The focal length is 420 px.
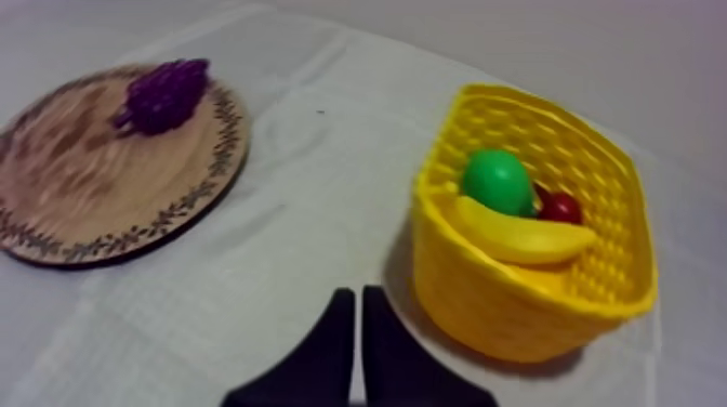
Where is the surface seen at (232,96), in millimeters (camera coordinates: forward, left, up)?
(434, 158, 119)

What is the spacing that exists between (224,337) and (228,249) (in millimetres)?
76

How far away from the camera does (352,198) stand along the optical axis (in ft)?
1.234

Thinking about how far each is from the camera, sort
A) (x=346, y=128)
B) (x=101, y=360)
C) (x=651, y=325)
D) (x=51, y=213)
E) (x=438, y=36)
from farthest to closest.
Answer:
1. (x=438, y=36)
2. (x=346, y=128)
3. (x=651, y=325)
4. (x=51, y=213)
5. (x=101, y=360)

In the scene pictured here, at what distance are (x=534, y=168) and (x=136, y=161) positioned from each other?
0.387 meters

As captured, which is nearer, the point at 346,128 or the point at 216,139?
the point at 216,139

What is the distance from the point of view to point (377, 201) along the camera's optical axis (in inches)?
14.93

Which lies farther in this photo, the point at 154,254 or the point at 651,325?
the point at 651,325

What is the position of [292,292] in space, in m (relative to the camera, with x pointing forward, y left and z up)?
(0.299, 0.061, -0.064)

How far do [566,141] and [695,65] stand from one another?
35.3 centimetres

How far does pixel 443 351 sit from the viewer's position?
0.289m

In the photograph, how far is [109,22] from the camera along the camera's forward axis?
54.8 cm

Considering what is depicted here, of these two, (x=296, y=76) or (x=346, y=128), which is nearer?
(x=346, y=128)

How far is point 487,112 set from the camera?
36.6 centimetres

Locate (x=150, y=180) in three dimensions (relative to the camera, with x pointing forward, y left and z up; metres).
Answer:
(0.340, 0.202, 0.023)

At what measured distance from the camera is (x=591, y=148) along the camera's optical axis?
35.8 centimetres

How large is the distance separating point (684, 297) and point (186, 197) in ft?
1.705

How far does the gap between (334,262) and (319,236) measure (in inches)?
1.10

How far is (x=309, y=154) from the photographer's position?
1.333 ft

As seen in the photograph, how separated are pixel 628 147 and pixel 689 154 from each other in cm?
13.3

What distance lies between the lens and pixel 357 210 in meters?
0.369

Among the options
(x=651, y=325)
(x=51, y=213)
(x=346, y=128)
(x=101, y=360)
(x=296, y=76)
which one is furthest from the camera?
(x=296, y=76)

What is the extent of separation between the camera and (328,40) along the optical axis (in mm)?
591
